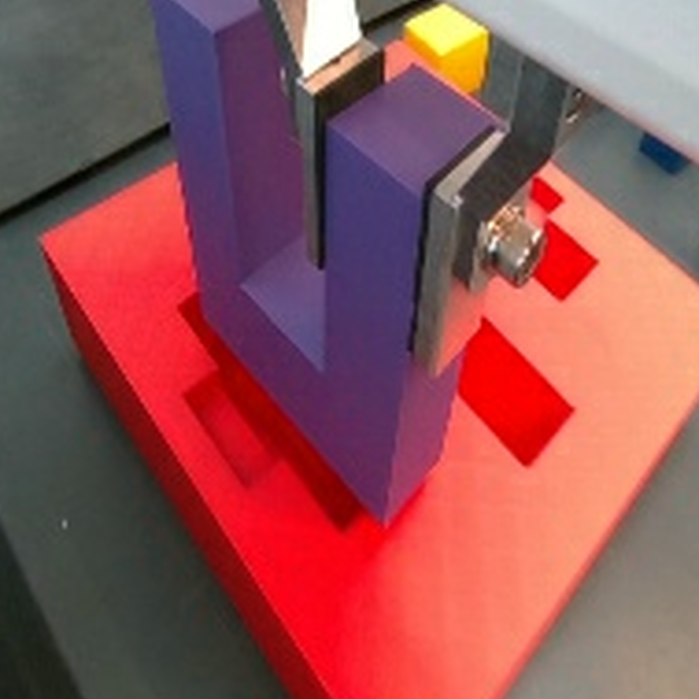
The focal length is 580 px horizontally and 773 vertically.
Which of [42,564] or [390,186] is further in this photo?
[42,564]

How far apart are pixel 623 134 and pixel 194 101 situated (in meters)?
0.376

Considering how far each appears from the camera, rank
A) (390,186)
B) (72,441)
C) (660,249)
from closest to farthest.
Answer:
1. (390,186)
2. (72,441)
3. (660,249)

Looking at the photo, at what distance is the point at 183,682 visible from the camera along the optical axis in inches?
8.59

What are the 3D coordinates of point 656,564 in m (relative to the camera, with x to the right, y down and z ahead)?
(0.142, 0.074, 0.261)

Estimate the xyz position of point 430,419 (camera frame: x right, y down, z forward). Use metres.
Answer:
(0.024, 0.016, 0.172)

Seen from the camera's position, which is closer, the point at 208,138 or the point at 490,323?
the point at 208,138

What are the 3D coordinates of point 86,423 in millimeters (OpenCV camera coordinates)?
(-125, 27, 274)

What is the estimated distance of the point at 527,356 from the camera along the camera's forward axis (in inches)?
9.69

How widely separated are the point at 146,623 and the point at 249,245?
125mm

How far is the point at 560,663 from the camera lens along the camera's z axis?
0.234 metres

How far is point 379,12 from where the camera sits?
1.585 feet

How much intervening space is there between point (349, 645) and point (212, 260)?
10.6 cm

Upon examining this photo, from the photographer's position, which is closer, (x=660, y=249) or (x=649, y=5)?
(x=649, y=5)

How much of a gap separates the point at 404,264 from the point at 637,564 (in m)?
0.199

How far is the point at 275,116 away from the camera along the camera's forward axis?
17.6 cm

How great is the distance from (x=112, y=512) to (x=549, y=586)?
18.3 centimetres

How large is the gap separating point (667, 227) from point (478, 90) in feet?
0.511

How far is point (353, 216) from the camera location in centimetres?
13.5

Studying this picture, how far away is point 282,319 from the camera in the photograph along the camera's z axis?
186 millimetres

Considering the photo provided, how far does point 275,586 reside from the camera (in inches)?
7.34

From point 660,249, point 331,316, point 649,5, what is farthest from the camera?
point 660,249

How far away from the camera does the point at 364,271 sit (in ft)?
0.458
